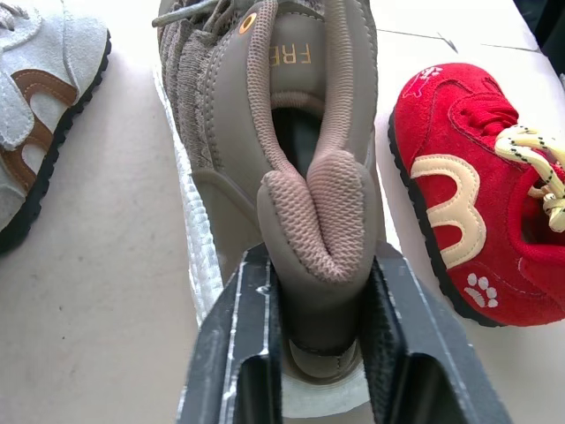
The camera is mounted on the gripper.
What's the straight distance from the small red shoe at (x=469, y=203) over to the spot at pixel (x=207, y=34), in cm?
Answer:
13.9 centimeters
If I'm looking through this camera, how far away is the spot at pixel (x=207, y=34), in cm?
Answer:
10.4 centimeters
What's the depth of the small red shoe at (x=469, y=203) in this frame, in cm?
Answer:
16.6 centimeters
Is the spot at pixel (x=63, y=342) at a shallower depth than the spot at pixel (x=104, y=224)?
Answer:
yes
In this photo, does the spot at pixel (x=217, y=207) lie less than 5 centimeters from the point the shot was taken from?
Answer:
no
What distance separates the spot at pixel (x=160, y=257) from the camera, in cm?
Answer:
15.6 centimeters
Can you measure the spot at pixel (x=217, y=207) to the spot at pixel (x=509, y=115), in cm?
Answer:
17.2 centimeters
